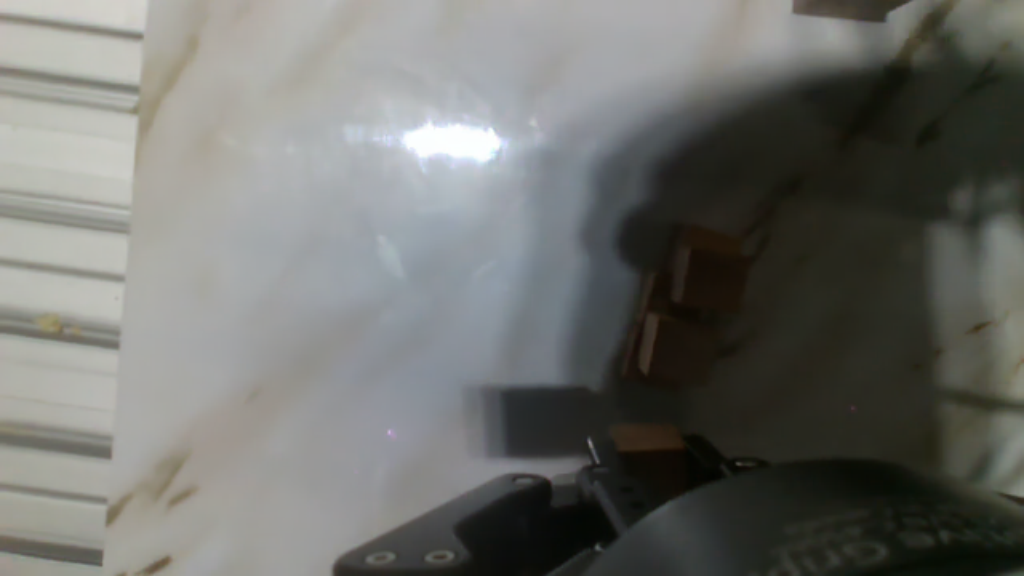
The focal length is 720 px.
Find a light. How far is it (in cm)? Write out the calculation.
Pixel: (456, 141)
Edge pixels: (402, 137), (501, 145)
Size in the image = √((501 − 402)² + (145 − 137)²) = 99 px
True size ≈ 3.7 cm
Depth = focal length × true size ÷ size in the image = 720 × 3.7 ÷ 99 = 26.9 cm
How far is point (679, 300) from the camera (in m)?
0.239
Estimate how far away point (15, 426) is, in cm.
28.1
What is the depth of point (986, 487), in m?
0.285
